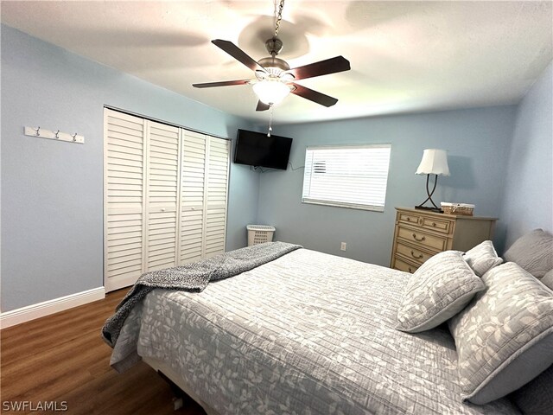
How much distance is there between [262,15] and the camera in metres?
1.41

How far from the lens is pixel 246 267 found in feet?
5.53

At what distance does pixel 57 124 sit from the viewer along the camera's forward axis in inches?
79.7

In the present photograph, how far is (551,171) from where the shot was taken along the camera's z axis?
4.97ft

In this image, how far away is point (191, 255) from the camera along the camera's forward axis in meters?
3.41

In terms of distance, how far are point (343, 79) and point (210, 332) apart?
87.1 inches

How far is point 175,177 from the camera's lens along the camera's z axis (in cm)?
304

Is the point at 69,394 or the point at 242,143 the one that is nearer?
the point at 69,394

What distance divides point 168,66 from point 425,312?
262 centimetres

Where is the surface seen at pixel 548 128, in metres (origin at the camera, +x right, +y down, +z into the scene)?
(1.87, -0.54, 1.64)

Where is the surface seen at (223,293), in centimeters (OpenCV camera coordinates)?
(-29, 47, 130)

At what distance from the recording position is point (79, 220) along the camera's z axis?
2227 millimetres

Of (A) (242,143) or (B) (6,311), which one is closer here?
(B) (6,311)

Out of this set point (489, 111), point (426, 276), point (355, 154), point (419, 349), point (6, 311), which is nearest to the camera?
point (419, 349)

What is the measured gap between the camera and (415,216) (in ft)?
7.93

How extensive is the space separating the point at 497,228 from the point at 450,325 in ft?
6.83

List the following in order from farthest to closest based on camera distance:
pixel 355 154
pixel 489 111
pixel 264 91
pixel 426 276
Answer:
pixel 355 154 → pixel 489 111 → pixel 264 91 → pixel 426 276

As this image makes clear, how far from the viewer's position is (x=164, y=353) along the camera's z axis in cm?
123

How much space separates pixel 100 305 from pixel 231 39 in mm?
2653

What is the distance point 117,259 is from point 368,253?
3080 millimetres

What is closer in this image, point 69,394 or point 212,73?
point 69,394

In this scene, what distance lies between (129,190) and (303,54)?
2.20 metres

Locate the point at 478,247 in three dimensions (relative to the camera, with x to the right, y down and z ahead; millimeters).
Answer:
(1266, 252, 1489)
